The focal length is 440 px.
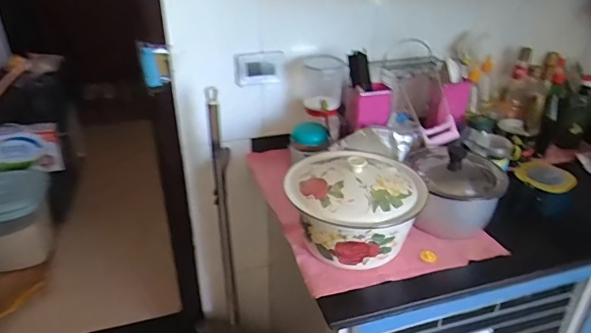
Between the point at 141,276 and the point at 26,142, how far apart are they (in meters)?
0.901

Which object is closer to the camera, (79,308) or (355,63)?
(355,63)

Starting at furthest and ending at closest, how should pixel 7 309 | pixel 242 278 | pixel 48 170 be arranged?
1. pixel 48 170
2. pixel 7 309
3. pixel 242 278

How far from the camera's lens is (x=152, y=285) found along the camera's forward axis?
222.5 centimetres

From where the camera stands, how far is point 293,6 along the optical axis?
1281 mm

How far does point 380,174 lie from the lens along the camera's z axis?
0.842 meters

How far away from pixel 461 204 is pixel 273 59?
0.577m

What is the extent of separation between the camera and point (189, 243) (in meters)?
1.355

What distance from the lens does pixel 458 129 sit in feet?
3.784

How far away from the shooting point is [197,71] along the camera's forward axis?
1126 millimetres

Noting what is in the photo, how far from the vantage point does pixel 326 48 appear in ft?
4.465

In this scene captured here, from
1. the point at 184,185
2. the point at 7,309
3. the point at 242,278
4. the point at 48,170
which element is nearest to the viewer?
the point at 184,185

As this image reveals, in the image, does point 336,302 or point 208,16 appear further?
point 208,16

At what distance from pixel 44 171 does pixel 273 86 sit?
168.7cm

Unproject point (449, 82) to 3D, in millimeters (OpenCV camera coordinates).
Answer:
(424, -233, 1226)

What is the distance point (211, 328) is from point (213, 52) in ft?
2.765

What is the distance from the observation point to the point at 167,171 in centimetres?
122.8

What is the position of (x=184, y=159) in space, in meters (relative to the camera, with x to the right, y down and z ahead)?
(-0.306, -0.018, 1.219)

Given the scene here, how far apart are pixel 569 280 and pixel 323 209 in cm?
60.4

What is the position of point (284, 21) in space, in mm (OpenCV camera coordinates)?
(-33, -444, 1359)

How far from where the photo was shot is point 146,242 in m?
2.281

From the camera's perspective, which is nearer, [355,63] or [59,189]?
[355,63]

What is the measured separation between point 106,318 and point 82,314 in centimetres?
10.8
